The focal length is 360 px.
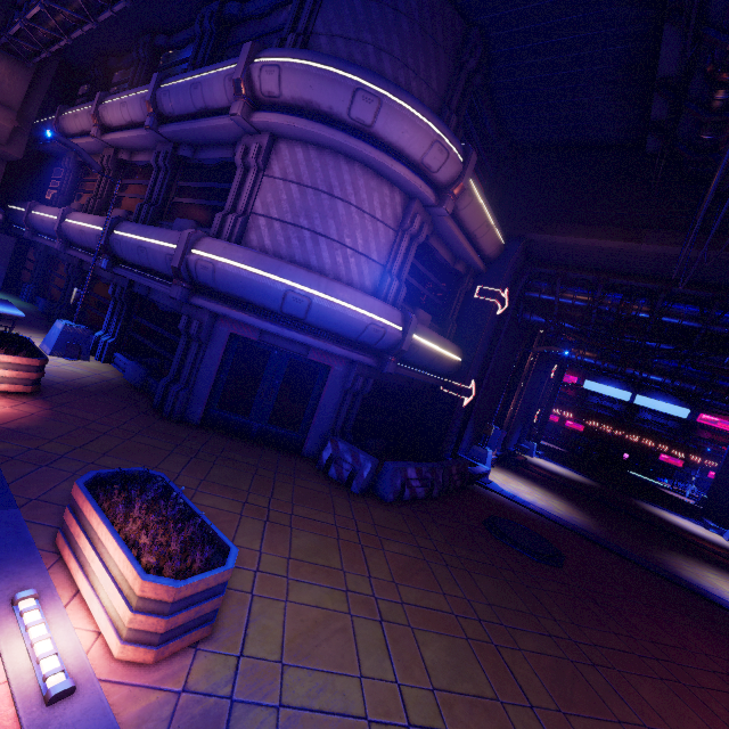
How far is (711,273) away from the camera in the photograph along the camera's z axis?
11.6 meters

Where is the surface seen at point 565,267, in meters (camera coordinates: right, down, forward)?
(8.24, -3.99, 14.95)

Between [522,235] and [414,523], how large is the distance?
1084 centimetres

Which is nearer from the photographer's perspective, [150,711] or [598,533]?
[150,711]

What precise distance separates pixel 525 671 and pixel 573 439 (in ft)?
179

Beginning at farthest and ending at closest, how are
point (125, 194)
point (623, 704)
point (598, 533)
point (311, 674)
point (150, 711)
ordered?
point (125, 194), point (598, 533), point (623, 704), point (311, 674), point (150, 711)

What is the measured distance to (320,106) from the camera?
27.2 ft

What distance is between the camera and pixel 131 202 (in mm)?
14172

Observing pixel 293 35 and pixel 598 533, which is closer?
pixel 293 35

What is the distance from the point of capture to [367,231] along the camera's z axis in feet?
31.1

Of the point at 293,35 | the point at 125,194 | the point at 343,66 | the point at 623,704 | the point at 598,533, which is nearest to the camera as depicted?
the point at 623,704

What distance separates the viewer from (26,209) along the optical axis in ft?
56.3

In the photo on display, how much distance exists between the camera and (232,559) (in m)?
3.82

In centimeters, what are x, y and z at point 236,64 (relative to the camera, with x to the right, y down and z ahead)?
(-318, -744, 904)

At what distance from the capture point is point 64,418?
24.4 ft

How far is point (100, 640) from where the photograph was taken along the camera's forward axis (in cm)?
340

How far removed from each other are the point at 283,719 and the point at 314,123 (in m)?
10.1

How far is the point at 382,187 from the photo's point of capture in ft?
30.9

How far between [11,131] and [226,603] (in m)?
24.1

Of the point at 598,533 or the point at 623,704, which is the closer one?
the point at 623,704

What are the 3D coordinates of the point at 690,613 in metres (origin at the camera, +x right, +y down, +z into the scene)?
(7.90, 6.03, 8.83)

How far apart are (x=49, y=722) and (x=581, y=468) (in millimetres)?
35351

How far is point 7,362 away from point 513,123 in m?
16.2
